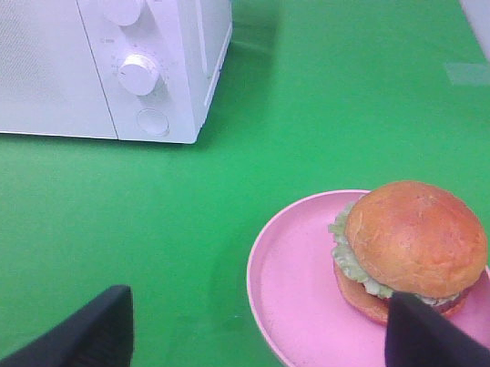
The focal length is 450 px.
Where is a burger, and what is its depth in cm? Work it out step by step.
Position in the image: (410, 247)
Opposite edges: (334, 262), (487, 238)
Size in pixels = sqrt((487 - 334)**2 + (262 - 238)**2) = 155 px
Physical size ~ 11.3 cm
Depth = focal length * physical size / size in pixels = 450 * 11.3 / 155 = 32.8 cm
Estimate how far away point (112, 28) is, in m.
0.429
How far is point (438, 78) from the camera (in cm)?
64.3
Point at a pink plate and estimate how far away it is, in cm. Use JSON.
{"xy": [291, 301], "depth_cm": 39.8}
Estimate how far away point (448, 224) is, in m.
0.328
